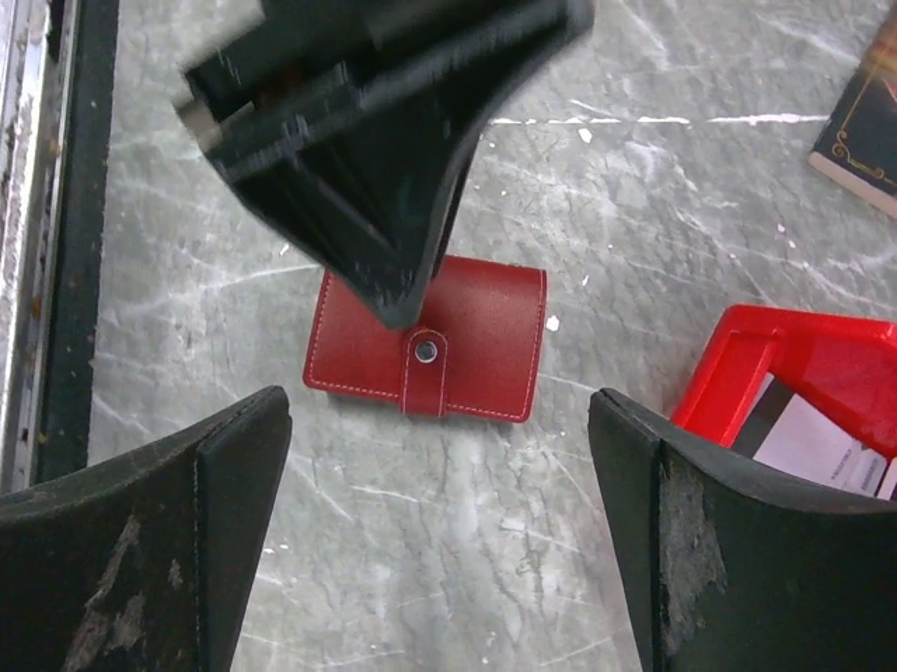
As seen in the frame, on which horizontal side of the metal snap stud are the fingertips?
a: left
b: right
b
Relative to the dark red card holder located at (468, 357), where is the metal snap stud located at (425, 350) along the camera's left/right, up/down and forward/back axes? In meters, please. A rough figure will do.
0.02 meters left, 0.00 meters up, 0.01 meters back
